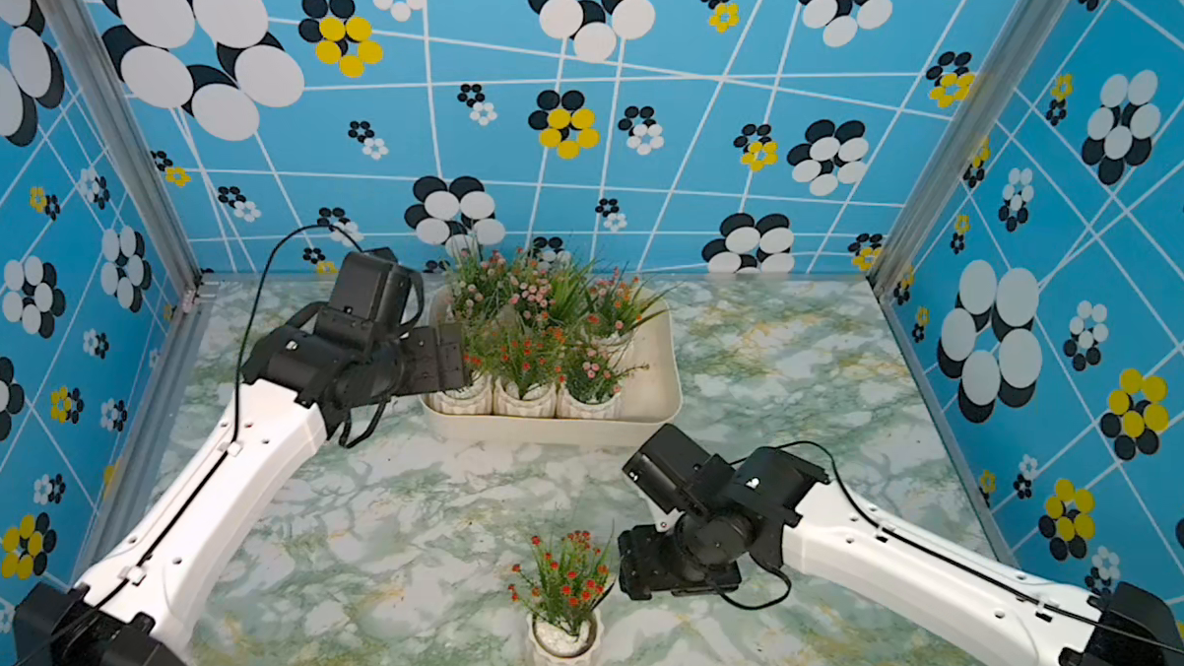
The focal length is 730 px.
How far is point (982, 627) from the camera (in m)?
0.450
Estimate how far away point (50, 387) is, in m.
0.911
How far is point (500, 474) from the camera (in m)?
0.997
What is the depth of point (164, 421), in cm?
107.8
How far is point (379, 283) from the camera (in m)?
0.594
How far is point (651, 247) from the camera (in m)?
1.232
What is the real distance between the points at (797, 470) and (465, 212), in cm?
74.0
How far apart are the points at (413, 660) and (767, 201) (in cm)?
84.7
